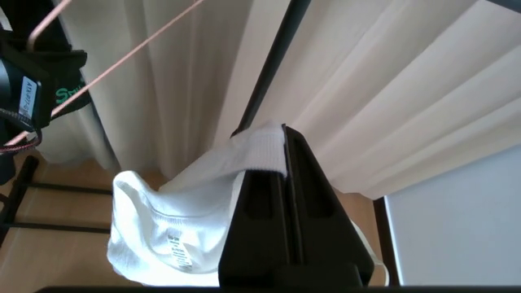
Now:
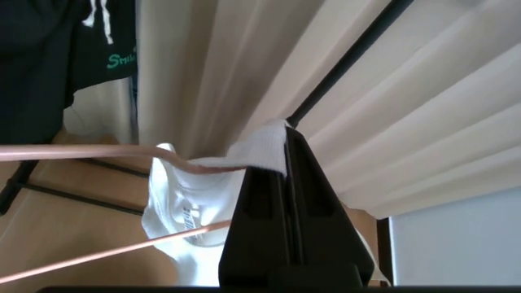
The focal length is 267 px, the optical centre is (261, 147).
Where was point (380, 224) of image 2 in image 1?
[376, 203]
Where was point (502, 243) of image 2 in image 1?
[493, 209]
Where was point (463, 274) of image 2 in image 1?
[460, 245]
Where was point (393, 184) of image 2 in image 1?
[380, 165]
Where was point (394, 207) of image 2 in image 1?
[389, 185]
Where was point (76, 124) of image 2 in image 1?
[53, 154]
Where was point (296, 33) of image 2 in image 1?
[237, 37]
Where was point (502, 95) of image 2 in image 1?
[463, 66]
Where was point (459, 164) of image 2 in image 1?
[439, 137]
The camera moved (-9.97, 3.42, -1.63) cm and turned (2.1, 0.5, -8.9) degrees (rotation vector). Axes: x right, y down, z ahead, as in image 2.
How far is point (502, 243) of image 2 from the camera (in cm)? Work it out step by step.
Same point in image 1: (493, 209)
Lens distortion: small
Without the rotation = (493, 209) rotated by (-2.1, -0.5, 8.9) degrees = (478, 254)
Shift in x = 478 - 502 = -24 px
Pixels from centre = 478 - 261 = 217 px
Depth = (focal length * move right - pixels from centre * move ahead) / shift = (267 * (-9.97) - 217 * (-1.63)) / (-24) = (-2661.99 - (-353.71)) / (-24) = -2308.28 / (-24) = 96.2 cm
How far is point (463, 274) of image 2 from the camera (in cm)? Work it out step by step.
Same point in image 1: (460, 245)
Lens distortion: small
Without the rotation = (460, 245) rotated by (-2.1, -0.5, 8.9) degrees = (441, 286)
Shift in x = 441 - 463 = -22 px
Pixels from centre = 441 - 261 = 180 px
Depth = (focal length * move right - pixels from centre * move ahead) / shift = (267 * (-9.97) - 180 * (-1.63)) / (-22) = (-2661.99 - (-293.4)) / (-22) = -2368.59 / (-22) = 107.7 cm
